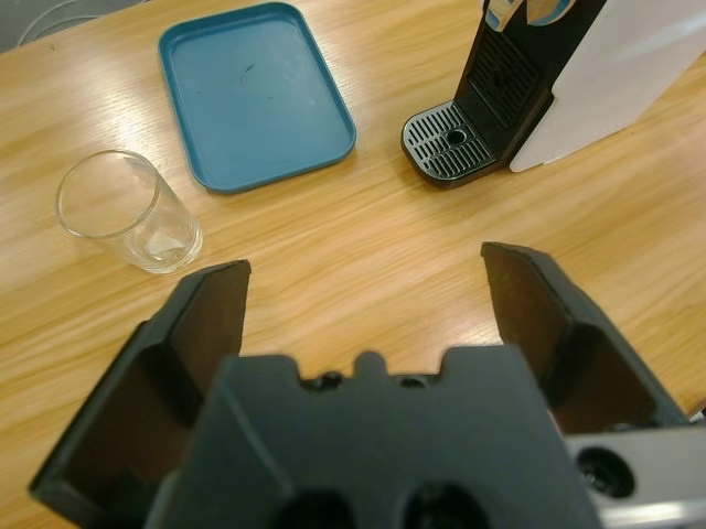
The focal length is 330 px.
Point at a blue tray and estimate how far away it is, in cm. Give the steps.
Position in the image: (263, 116)
Edge pixels: (176, 117), (329, 73)
Apparent span = sqrt((329 - 176)**2 + (117 - 73)**2) = 159 px
Physical span ~ 17.2 cm
Depth = focal length * physical span / apparent span = 330 * 17.2 / 159 = 35.7 cm
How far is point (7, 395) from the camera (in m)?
0.261
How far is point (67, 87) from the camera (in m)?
0.353
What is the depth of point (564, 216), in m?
0.336
